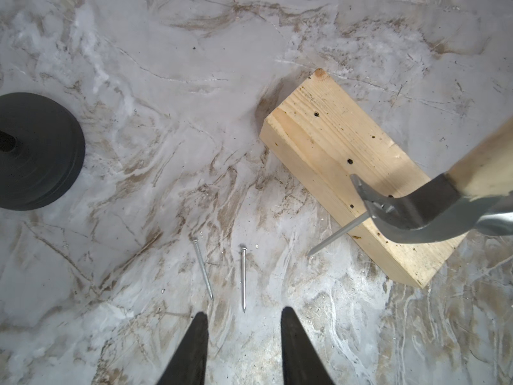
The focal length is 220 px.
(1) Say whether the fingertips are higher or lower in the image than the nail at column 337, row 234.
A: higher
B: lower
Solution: B: lower
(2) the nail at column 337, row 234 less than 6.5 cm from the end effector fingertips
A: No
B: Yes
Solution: A: No
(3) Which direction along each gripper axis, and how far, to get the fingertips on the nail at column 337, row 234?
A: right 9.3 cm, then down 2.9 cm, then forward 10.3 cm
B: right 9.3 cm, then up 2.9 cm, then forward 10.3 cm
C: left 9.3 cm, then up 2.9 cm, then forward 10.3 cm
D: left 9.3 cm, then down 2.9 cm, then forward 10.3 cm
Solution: A: right 9.3 cm, then down 2.9 cm, then forward 10.3 cm
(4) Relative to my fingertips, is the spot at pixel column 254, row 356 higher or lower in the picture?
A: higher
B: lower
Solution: B: lower
